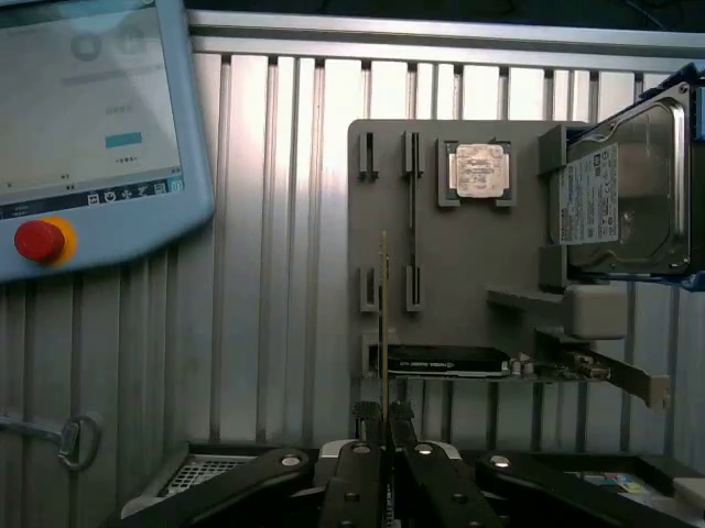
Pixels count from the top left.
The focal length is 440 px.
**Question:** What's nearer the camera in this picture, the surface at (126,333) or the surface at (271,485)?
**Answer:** The surface at (271,485).

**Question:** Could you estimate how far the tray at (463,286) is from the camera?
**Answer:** 36.3 centimetres.

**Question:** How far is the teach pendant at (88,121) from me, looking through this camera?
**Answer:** 33.2 centimetres.

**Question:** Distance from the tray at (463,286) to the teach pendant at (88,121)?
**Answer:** 32.5 centimetres.

